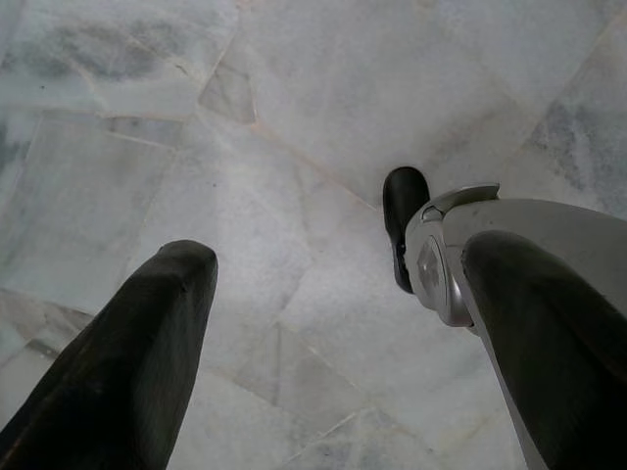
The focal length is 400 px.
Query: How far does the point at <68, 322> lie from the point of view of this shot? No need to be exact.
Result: 656 mm
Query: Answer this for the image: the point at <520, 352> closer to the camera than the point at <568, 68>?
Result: yes
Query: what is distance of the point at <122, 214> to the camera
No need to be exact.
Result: 622 mm
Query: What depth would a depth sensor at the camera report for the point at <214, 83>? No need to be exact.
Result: 586 mm
